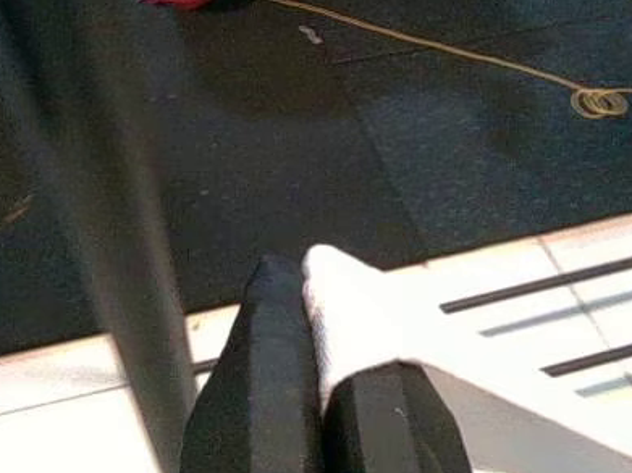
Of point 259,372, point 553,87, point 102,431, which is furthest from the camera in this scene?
point 553,87

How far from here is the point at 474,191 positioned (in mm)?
1034

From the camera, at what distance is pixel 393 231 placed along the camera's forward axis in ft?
3.218

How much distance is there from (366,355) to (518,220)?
3.226 ft

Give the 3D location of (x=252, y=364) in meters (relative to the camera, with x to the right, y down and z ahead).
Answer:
(-0.007, 0.014, 0.071)

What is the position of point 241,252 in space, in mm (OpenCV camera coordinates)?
(-105, 23, 940)

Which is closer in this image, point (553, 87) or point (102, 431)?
point (102, 431)

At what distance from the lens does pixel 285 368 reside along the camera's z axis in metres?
0.071

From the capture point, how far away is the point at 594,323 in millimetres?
934

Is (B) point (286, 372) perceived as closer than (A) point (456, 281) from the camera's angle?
Yes

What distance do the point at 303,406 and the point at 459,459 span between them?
1.7 centimetres

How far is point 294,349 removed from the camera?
74 millimetres

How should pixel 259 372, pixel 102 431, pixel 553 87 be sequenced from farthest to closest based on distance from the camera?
pixel 553 87 → pixel 102 431 → pixel 259 372

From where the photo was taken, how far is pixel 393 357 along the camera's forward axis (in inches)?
2.93

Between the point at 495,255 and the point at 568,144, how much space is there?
267 mm

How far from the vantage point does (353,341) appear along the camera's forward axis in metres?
0.076

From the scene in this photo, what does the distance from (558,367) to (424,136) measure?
16.30 inches

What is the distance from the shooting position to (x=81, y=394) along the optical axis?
0.820m

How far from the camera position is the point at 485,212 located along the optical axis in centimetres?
101.3

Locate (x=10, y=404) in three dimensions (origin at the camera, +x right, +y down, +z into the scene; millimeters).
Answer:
(-380, 210, 804)

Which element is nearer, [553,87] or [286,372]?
[286,372]

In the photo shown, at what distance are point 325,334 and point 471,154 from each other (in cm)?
104.1

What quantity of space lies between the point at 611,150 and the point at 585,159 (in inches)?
2.07
